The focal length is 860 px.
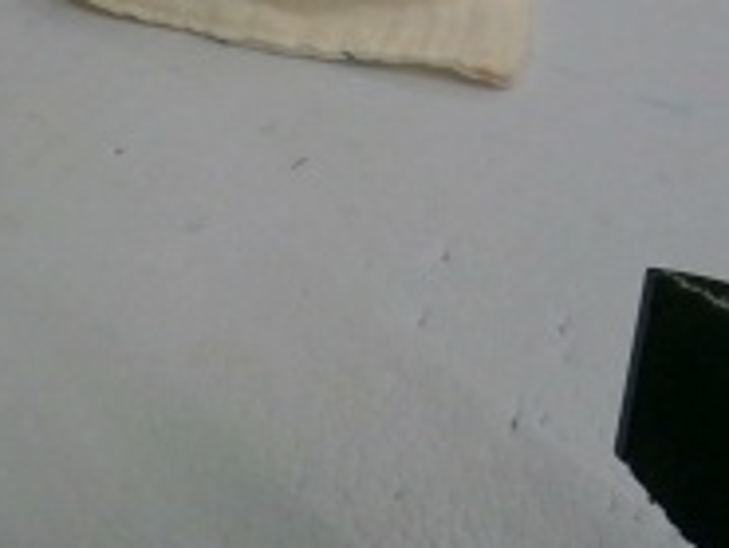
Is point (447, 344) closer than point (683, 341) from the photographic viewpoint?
No

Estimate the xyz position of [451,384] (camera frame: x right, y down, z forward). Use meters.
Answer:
(0.016, 0.021, 0.172)

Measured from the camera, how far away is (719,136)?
0.233m

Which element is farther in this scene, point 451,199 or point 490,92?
point 490,92

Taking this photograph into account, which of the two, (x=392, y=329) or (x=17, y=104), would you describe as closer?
(x=392, y=329)

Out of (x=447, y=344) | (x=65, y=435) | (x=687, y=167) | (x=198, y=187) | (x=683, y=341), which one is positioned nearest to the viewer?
(x=683, y=341)

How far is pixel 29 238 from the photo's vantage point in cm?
18.2

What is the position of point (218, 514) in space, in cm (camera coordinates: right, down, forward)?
(-2.5, 4.2, 14.7)

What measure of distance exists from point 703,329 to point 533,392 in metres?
0.082

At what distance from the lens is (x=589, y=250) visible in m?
0.201

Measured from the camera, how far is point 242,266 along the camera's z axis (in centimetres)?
18.5

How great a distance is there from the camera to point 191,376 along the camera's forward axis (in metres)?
0.164

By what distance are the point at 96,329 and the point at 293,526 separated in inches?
2.24

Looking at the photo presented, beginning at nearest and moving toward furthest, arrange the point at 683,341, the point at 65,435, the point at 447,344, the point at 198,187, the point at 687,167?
the point at 683,341 → the point at 65,435 → the point at 447,344 → the point at 198,187 → the point at 687,167

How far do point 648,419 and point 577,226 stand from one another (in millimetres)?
107

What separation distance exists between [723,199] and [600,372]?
0.209 ft

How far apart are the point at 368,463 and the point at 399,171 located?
80mm

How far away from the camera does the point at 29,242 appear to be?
181 mm

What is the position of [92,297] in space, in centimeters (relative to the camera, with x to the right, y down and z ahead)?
(-5.7, 0.5, 17.4)

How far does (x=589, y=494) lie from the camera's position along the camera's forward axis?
6.33 inches

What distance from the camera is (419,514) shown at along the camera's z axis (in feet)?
0.502

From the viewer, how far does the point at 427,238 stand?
19.7 centimetres
